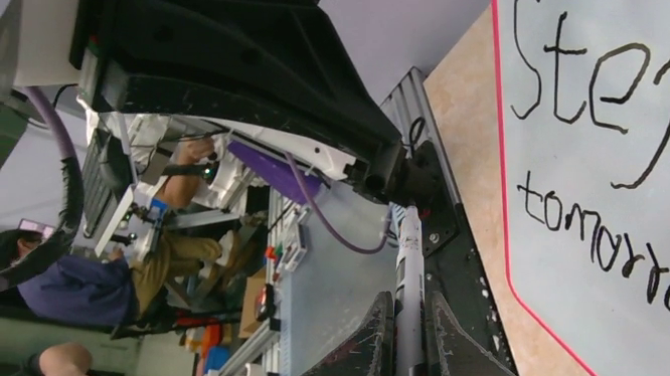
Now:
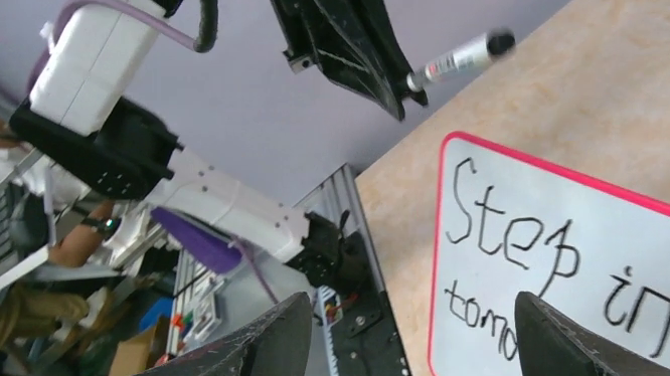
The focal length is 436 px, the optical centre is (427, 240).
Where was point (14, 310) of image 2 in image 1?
[166, 253]
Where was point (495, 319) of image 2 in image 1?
[583, 215]
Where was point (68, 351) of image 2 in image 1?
[215, 286]
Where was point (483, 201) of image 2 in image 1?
[555, 42]
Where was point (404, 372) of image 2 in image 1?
[485, 293]
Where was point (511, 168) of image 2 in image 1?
out of view
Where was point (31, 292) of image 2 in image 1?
[176, 237]
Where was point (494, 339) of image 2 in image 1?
[584, 243]
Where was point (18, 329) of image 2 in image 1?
[172, 269]
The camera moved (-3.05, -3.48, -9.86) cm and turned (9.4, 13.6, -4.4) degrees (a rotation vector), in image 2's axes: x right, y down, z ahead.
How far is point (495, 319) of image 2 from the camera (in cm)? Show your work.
In image 1: (583, 215)
Lens distortion: small
With the camera's turn undone = (583, 215) rotated by (-9.4, -13.6, 4.4) degrees = (473, 294)
Shift in y = 294 - 319 = -25 px
Pixels from centre = 294 - 240 = 54 px
Depth = (focal length * move down - pixels from centre * move ahead) / shift = (436 * (-3.48) - 54 * (-9.86)) / (-25) = (-1517.28 - (-532.44)) / (-25) = -984.84 / (-25) = 39.4 cm
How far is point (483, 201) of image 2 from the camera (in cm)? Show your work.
In image 1: (555, 42)
Lens distortion: small
With the camera's turn undone = (555, 42) rotated by (-9.4, -13.6, 4.4) degrees = (455, 135)
Shift in y = 135 - 201 = -66 px
Pixels from centre = 135 - 240 = -105 px
Depth = (focal length * move down - pixels from centre * move ahead) / shift = (436 * (-3.48) - (-105) * (-9.86)) / (-66) = (-1517.28 - 1035.3) / (-66) = -2552.58 / (-66) = 38.7 cm
